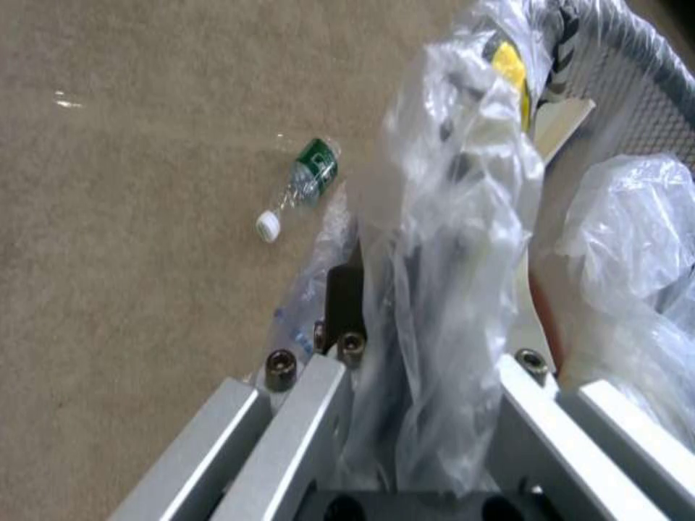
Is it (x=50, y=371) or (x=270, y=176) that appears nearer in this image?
(x=50, y=371)

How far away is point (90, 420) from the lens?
369mm

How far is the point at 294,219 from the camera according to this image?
53.3 centimetres

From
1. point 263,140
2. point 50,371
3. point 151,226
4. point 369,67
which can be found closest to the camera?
point 50,371

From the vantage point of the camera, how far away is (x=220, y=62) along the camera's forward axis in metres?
0.565

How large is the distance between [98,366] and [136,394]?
0.047 metres

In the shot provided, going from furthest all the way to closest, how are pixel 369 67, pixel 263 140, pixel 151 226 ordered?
1. pixel 369 67
2. pixel 263 140
3. pixel 151 226

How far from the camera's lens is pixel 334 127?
60.8 cm

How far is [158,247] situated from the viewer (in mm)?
452

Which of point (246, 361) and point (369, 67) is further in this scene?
point (369, 67)

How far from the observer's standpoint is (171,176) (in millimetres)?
485

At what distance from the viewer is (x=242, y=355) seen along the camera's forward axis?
1.473 feet

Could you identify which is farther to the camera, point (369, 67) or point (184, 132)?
point (369, 67)

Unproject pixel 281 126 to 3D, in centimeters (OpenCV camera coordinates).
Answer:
(-10.5, -16.0, 57.0)

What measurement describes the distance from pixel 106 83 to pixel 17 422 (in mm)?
339

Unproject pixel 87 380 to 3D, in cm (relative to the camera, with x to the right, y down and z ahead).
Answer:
(-28.1, 9.8, 38.0)

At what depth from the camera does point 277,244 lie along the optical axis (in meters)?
0.513

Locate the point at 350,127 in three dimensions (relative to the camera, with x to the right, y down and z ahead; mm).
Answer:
(6, -173, 621)

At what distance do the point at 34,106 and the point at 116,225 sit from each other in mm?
166

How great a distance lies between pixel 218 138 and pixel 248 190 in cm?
7.6

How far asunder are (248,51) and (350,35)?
0.731 ft

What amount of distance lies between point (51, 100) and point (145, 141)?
121 millimetres

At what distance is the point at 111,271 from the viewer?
0.423 m
